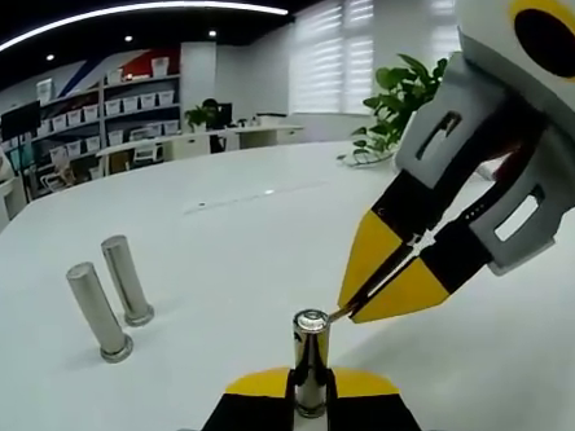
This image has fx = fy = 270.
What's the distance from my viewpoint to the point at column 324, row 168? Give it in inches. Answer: It's roughly 26.1 in from the lens.
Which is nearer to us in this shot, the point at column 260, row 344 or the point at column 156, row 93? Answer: It looks like the point at column 260, row 344 is nearer.
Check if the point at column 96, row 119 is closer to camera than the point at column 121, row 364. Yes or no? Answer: No
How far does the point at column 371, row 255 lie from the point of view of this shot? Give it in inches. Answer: The camera is 4.3 in from the point at column 371, row 255.
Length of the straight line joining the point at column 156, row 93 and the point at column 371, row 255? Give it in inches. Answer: roughly 214.9 in
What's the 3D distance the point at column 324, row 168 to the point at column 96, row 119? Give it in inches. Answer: It's about 199.1 in.
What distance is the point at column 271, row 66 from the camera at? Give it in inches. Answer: Close to 178.6 in.
